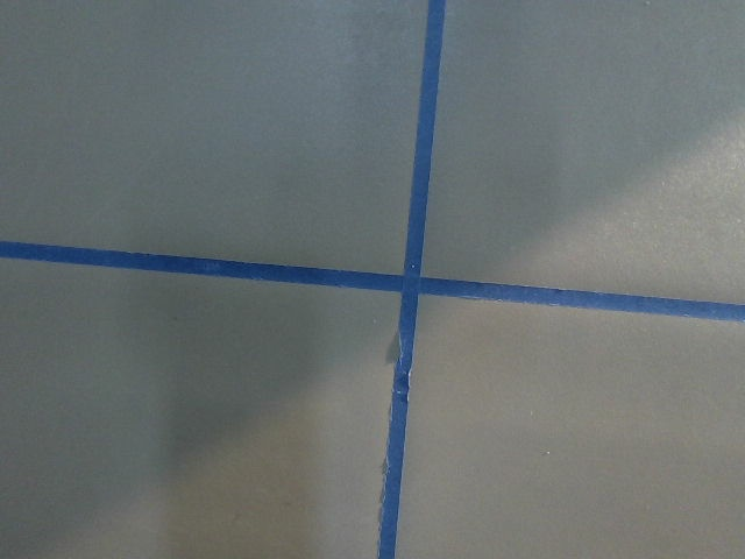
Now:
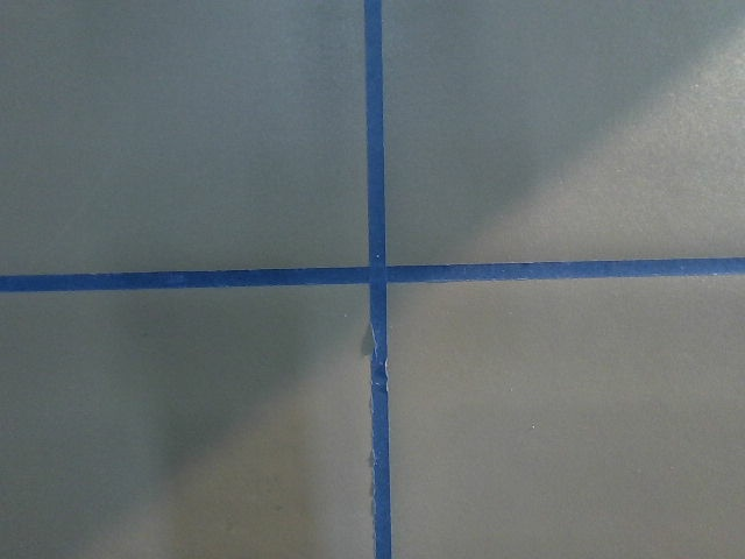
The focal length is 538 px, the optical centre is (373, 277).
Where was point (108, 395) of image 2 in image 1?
[131, 374]
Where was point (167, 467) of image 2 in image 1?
[181, 451]
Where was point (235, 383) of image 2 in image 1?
[258, 376]
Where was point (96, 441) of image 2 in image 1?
[114, 418]
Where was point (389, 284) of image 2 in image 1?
[421, 295]
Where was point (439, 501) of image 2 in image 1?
[446, 515]
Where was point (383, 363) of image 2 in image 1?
[406, 373]
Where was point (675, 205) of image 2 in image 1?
[713, 248]
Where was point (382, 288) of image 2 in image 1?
[414, 298]
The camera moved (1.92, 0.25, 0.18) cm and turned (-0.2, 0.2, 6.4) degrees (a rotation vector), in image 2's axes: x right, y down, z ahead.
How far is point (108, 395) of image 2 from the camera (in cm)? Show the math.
In image 1: (131, 374)
Lens distortion: small
Corrected for the turn = (131, 374) rotated by (0.2, -0.2, -6.4) degrees = (141, 399)
Parallax in x = 141 - 108 = 33 px
Pixels from centre = 141 - 373 = -232 px
Depth = (focal length × move right - pixels from centre × move ahead) / parallax = (538 × 1.92 - (-232) × 0.18) / 33 = (1032.96 - (-41.76)) / 33 = 1074.72 / 33 = 32.6 cm
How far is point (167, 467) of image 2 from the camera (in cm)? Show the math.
In image 1: (181, 451)
Lens distortion: small
Corrected for the turn = (181, 451) rotated by (0.2, -0.2, -6.4) degrees = (200, 470)
Parallax in x = 200 - 167 = 33 px
Pixels from centre = 200 - 373 = -173 px
Depth = (focal length × move right - pixels from centre × move ahead) / parallax = (538 × 1.92 - (-173) × 0.18) / 33 = (1032.96 - (-31.14)) / 33 = 1064.1 / 33 = 32.2 cm
